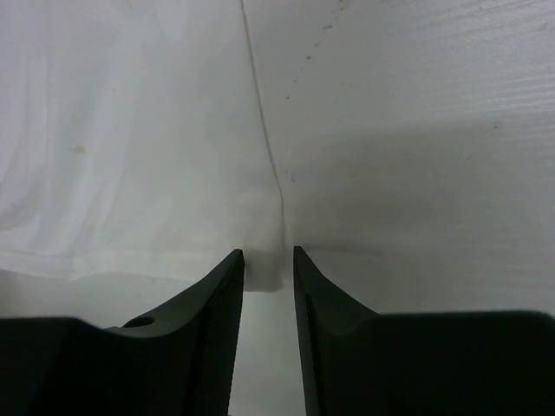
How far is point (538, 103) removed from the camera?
0.097 m

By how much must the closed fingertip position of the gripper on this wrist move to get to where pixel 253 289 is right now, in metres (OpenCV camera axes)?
(-0.008, 0.021, 0.028)

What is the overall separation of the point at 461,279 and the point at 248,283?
10.0 centimetres

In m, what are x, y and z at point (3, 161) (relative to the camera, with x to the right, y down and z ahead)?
(-0.227, -0.041, 0.277)

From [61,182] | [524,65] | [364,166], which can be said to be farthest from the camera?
[61,182]

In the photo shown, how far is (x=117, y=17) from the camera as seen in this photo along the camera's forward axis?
0.167 meters

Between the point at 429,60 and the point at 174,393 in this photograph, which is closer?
the point at 174,393

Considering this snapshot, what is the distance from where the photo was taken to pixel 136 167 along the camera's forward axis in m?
0.193

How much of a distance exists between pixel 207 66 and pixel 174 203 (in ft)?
0.245

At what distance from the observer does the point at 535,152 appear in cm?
10.1

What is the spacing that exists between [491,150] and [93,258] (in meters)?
0.254

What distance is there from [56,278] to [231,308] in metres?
0.254

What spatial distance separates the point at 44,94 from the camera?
21.7 cm

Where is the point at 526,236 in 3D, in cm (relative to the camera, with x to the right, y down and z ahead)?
(8.0, 0.8, 10.8)

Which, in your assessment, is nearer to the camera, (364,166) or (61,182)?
(364,166)

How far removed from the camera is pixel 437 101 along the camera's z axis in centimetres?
11.0

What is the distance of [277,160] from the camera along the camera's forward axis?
0.147 meters

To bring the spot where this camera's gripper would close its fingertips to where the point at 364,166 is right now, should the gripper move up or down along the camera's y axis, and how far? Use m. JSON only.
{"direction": "up", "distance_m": 0.036}

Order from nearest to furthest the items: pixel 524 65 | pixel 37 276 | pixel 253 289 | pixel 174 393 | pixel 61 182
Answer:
pixel 174 393
pixel 524 65
pixel 253 289
pixel 61 182
pixel 37 276

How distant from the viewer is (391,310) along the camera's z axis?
0.461ft

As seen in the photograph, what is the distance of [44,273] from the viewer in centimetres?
29.9

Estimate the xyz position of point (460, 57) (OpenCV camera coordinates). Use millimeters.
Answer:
(56, -47, 103)

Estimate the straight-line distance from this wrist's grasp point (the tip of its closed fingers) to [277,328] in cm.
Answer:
5.0

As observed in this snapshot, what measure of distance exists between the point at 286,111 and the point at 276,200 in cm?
3.9

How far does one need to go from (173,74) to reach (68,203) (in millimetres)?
144

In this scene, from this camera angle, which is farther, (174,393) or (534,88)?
(534,88)

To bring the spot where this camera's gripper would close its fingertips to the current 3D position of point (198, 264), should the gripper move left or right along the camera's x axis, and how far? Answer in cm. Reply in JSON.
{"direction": "left", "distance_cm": 4.1}
